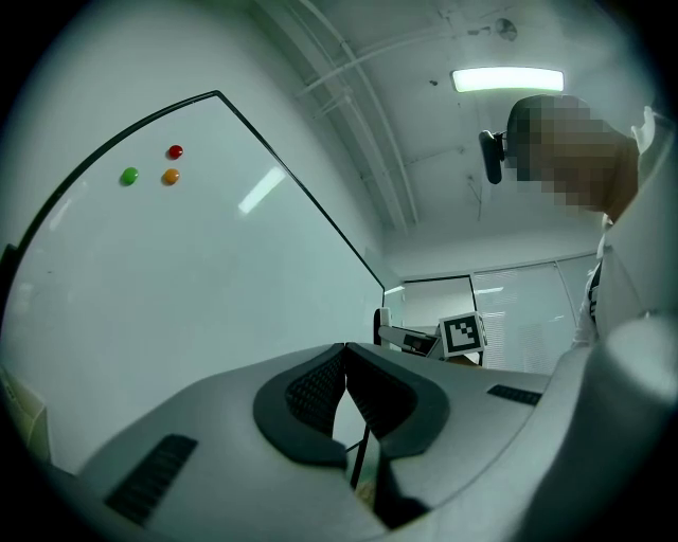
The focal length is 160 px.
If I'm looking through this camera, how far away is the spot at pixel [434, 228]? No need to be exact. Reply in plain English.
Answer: The spot at pixel [434, 228] has a depth from the camera of 94 inches.
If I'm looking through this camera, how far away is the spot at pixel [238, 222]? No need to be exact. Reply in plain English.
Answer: The spot at pixel [238, 222] has a depth from the camera of 12 inches.
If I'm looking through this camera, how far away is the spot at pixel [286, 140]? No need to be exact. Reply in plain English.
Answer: The spot at pixel [286, 140] has a depth from the camera of 36 inches.
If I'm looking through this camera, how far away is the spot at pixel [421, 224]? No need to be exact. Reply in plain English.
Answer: The spot at pixel [421, 224] has a depth from the camera of 100 inches.
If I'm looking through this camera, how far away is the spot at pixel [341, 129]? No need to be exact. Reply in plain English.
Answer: The spot at pixel [341, 129] has a depth from the camera of 63 inches.
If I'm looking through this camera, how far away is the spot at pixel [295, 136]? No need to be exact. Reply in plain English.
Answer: The spot at pixel [295, 136] has a depth from the camera of 39 inches.
